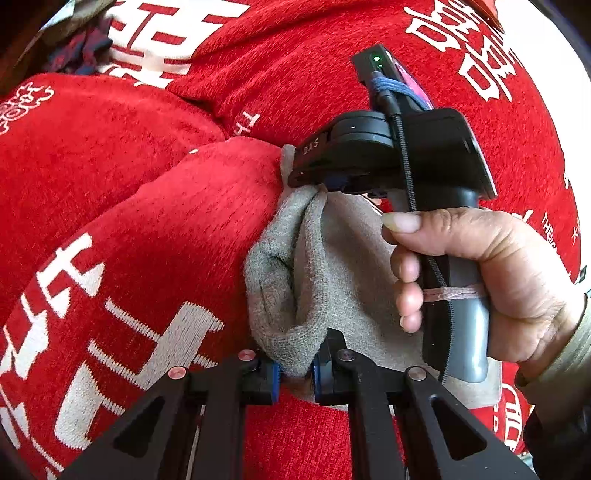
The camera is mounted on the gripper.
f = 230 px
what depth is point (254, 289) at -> 4.7 in
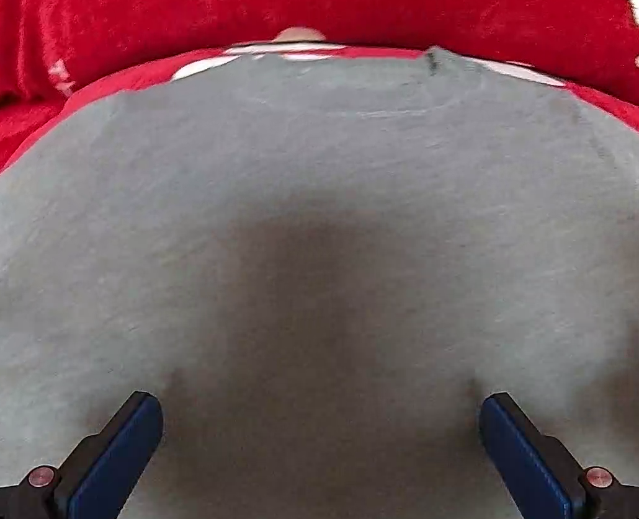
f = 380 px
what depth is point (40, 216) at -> 6.8 in
